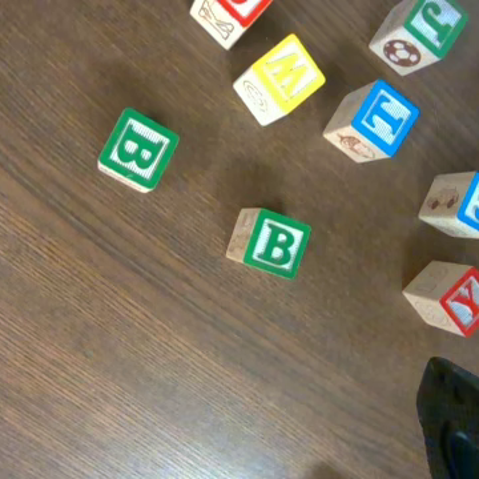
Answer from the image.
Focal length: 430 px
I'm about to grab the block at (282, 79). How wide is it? 39mm
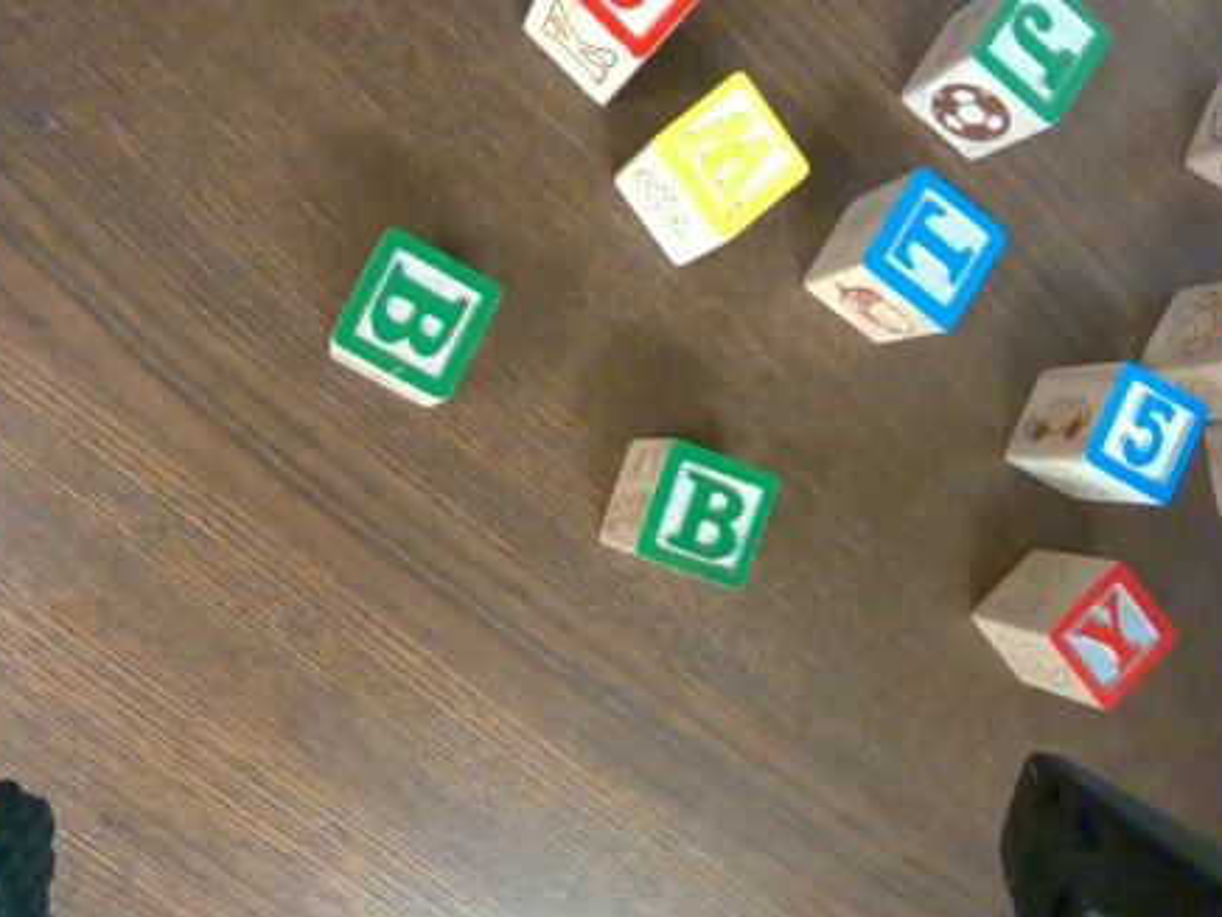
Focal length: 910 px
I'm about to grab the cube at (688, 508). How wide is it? 38mm
